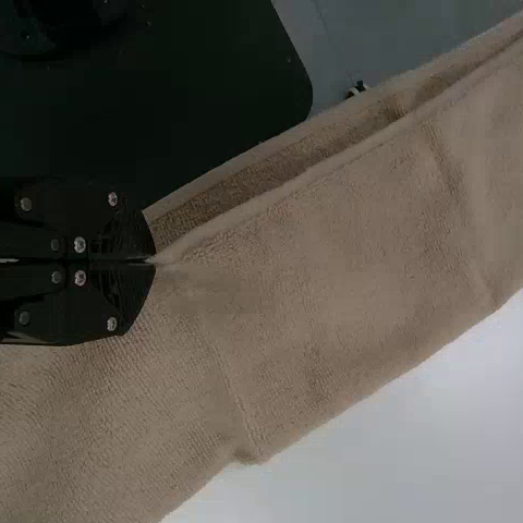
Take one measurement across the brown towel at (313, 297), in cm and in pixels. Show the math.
Real span: about 17.0 cm
Edge pixels: (229, 163), (372, 392)
Span in the image = sqrt((372 - 229)^2 + (392 - 163)^2) = 270 px
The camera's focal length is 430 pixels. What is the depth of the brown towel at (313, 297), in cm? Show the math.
Depth = focal length * real span / span in the image = 430 * 17.0 / 270 = 27.1 cm
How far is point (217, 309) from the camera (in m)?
0.25
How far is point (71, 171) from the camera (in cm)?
62.0
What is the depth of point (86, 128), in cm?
62.3
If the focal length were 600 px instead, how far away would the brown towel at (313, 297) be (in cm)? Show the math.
Depth = focal length * real span / span in the image = 600 * 17.0 / 270 = 37.8 cm
